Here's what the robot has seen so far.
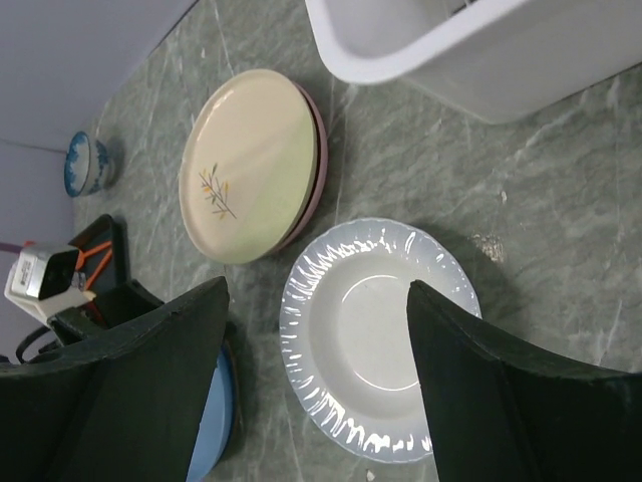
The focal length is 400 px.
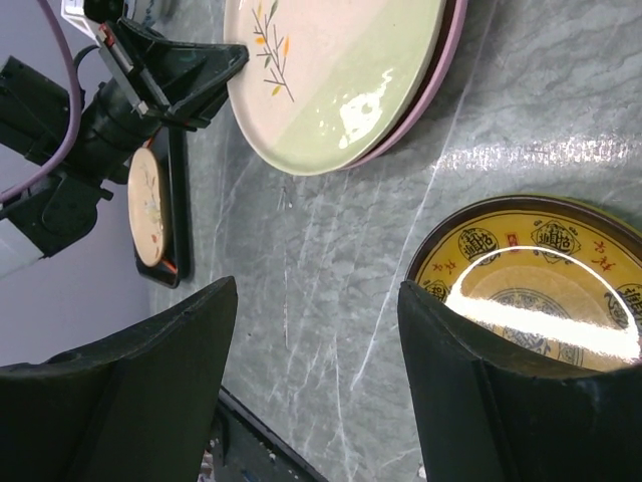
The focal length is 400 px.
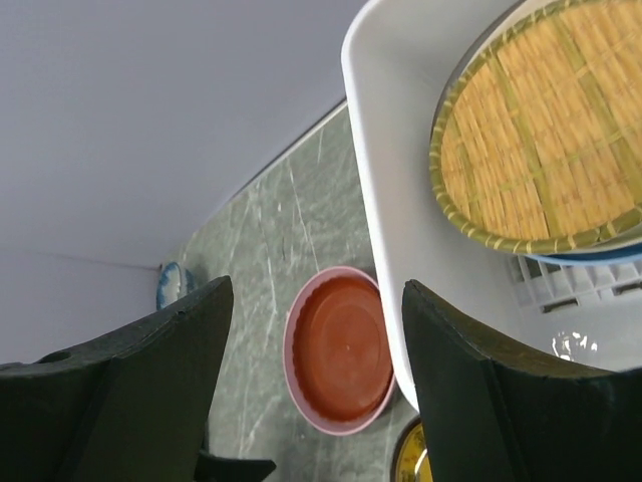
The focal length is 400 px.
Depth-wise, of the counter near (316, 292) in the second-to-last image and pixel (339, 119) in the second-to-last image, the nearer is pixel (339, 119) in the second-to-last image.
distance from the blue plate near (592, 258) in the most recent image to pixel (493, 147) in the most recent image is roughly 0.10m
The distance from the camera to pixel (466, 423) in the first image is 0.08m.
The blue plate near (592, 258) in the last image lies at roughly 0.23m from the camera.
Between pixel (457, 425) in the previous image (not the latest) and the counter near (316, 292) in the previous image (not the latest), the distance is 0.28m.
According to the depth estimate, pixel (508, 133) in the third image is 0.28m from the camera.
